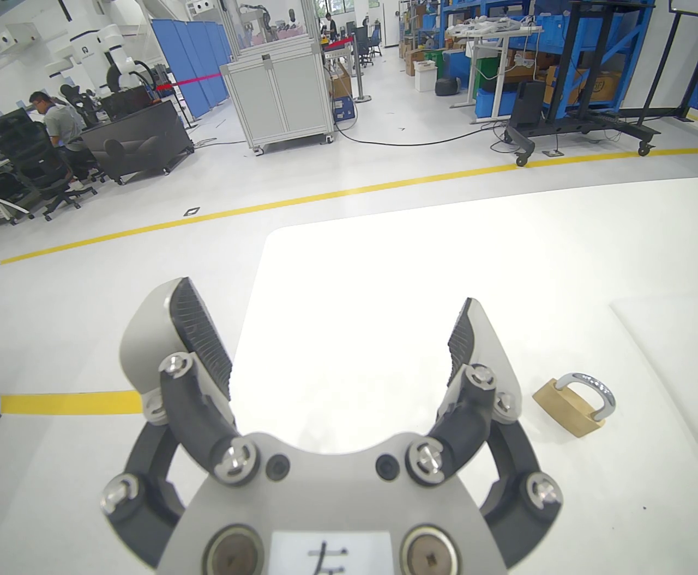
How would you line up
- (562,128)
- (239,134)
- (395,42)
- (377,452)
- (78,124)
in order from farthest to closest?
1. (395,42)
2. (239,134)
3. (78,124)
4. (562,128)
5. (377,452)

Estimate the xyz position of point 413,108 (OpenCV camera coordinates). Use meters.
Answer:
(0.915, -2.237, 3.173)

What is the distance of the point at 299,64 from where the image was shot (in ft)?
7.818

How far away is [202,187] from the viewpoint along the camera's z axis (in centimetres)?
252.2

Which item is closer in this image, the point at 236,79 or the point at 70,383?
the point at 70,383

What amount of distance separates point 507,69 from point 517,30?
0.311 meters

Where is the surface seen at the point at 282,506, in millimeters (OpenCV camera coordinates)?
(-12, 46, 53)

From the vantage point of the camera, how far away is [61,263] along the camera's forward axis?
198.0 centimetres

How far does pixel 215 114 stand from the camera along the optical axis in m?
5.058

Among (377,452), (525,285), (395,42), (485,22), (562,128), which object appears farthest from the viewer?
(395,42)

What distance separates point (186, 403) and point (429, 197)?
6.134 feet

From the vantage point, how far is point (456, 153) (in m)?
2.105

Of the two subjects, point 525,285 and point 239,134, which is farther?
point 239,134

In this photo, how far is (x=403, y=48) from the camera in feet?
18.832

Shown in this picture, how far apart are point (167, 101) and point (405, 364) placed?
405.7 centimetres

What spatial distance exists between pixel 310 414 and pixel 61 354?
70.43 inches

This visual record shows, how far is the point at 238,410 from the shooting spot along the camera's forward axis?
26.0 centimetres

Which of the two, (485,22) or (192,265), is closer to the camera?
(192,265)

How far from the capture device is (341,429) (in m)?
0.236

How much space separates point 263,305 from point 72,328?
1.802 metres

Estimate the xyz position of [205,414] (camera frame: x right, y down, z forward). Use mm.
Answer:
(-37, 35, 71)

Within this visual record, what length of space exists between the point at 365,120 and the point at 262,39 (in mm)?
1351

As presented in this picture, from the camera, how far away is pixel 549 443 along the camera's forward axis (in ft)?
0.658
